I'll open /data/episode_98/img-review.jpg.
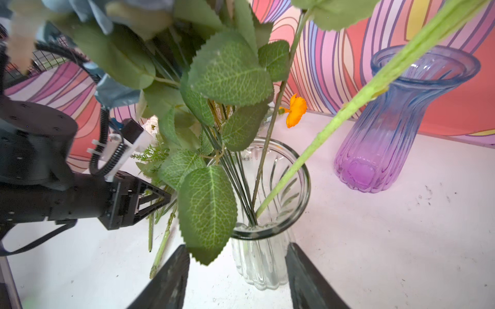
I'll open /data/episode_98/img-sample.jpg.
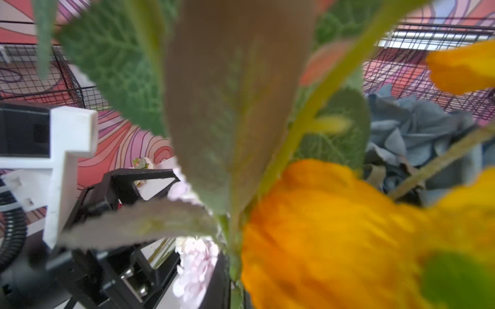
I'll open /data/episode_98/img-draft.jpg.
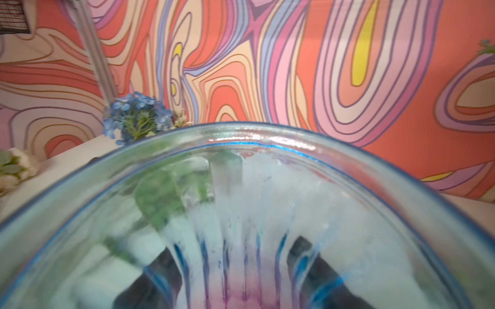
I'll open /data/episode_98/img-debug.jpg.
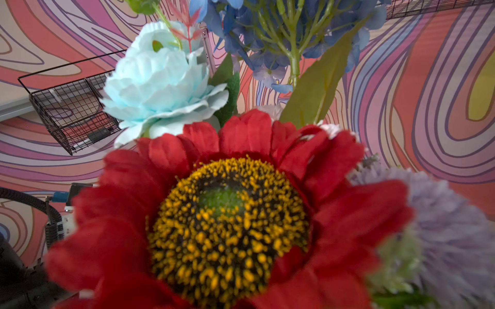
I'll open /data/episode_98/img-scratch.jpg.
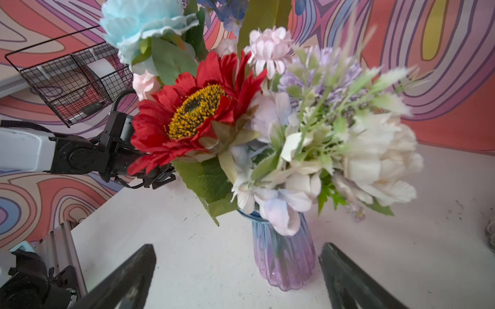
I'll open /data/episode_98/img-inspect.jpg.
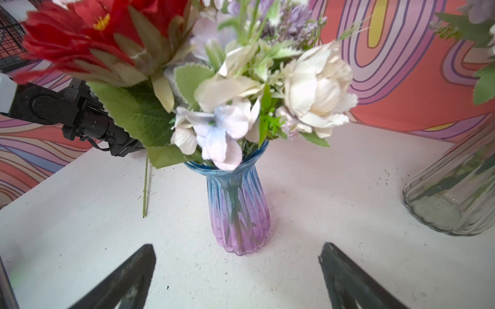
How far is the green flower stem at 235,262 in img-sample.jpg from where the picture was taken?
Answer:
Its depth is about 3.3 inches.
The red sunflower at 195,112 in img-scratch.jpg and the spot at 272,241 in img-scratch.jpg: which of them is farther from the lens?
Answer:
The more distant is the spot at 272,241 in img-scratch.jpg.
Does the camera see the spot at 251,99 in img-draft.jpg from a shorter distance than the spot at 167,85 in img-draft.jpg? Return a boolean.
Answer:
True
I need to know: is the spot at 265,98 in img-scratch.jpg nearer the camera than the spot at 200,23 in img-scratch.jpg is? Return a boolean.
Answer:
True
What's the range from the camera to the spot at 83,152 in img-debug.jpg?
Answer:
Roughly 21.4 inches from the viewpoint.
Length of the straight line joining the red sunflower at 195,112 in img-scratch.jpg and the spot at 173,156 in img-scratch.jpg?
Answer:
Just about 1.2 inches.
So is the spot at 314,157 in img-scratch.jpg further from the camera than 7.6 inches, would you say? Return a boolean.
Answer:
False
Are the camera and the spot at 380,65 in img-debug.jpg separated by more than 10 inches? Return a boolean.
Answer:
True
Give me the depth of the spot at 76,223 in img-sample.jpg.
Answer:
Approximately 5.4 inches.
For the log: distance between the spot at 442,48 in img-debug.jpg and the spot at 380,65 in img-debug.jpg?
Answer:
Best guess: 3.6 inches.
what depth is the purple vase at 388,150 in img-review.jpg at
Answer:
The camera is 10.5 inches from the purple vase at 388,150 in img-review.jpg.
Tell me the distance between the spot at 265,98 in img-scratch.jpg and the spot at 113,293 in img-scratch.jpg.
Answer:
Straight line: 4.3 inches.
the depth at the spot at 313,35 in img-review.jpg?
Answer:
17.6 inches, roughly.
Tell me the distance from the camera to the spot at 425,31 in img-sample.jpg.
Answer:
Roughly 12.2 inches from the viewpoint.
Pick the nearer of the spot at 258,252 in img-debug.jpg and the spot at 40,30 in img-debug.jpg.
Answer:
Should be the spot at 258,252 in img-debug.jpg.
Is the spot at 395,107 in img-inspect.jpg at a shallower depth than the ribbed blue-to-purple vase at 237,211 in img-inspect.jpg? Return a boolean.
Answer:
False
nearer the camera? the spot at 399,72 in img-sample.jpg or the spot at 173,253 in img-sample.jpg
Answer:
Should be the spot at 173,253 in img-sample.jpg.
